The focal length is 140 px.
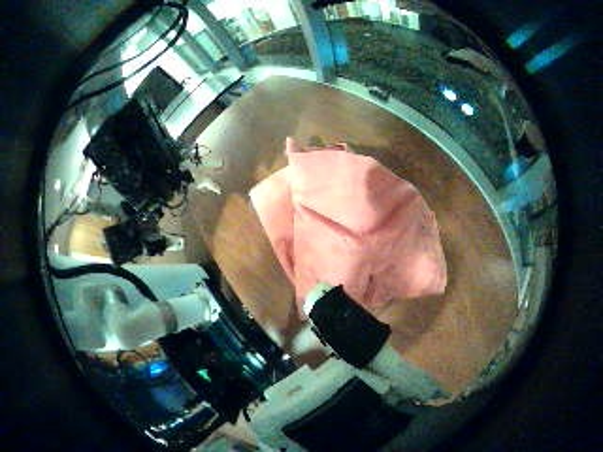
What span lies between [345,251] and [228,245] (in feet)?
0.874

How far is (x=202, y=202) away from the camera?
376 mm

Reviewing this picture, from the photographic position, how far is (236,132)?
0.396 m

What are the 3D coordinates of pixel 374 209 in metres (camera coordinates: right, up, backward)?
(0.103, 0.016, -0.174)

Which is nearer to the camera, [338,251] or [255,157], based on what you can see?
[338,251]

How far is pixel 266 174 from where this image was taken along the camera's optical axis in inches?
12.82

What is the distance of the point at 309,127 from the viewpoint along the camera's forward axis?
0.319m

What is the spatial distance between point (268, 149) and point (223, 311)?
1.567ft

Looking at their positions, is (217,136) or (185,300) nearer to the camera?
(185,300)

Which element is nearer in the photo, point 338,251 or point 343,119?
point 338,251

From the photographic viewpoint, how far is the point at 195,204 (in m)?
0.387

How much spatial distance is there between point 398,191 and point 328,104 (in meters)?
0.333

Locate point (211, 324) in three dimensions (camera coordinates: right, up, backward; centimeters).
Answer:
(-27.4, -33.4, -35.1)

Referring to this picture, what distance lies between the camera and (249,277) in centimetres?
29.1

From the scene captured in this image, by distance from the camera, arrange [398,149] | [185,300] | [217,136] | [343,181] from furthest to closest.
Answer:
[217,136] > [185,300] > [398,149] > [343,181]

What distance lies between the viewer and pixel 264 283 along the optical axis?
279mm

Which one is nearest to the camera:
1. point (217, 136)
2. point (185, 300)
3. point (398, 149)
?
point (398, 149)

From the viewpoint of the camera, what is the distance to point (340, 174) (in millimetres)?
182

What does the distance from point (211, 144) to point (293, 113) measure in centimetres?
30.7

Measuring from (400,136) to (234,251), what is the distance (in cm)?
47.9

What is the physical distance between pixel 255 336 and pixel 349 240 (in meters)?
0.413

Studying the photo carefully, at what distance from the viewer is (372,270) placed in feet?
0.553

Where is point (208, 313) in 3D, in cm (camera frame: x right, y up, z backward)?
(-27.4, -28.5, -34.7)
